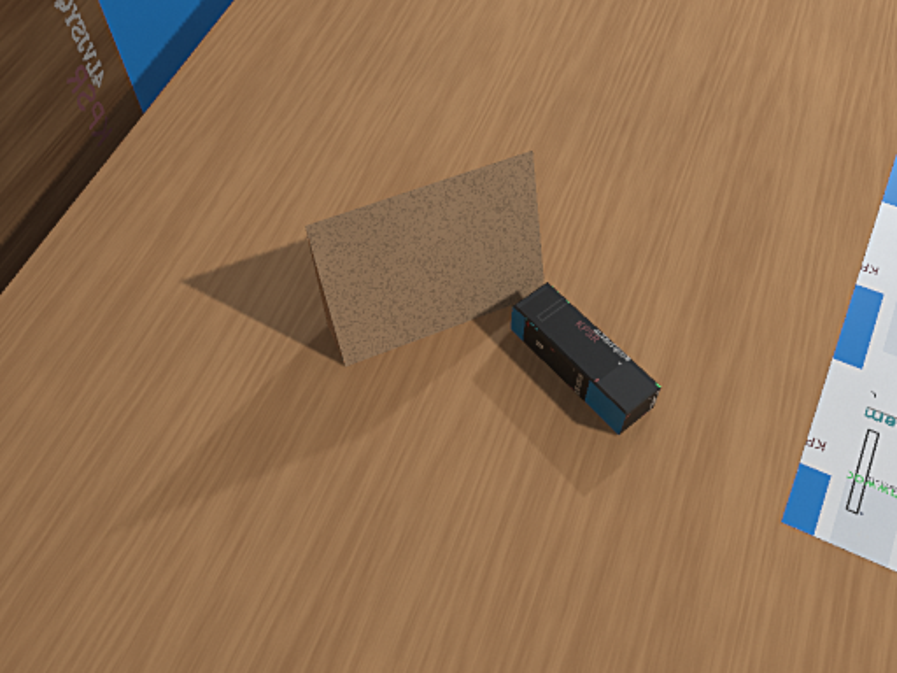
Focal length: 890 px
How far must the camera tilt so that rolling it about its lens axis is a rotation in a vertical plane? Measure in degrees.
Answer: 58°
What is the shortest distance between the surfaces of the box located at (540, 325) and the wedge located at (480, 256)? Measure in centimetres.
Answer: 0.6 cm
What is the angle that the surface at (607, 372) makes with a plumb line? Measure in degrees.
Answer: 90°
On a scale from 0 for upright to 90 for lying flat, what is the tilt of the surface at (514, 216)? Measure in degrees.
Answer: 19°
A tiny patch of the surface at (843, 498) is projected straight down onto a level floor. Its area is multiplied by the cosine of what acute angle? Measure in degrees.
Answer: 0°
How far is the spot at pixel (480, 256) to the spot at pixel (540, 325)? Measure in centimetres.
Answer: 3.5 cm
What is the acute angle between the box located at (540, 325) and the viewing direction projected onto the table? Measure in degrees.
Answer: 38°
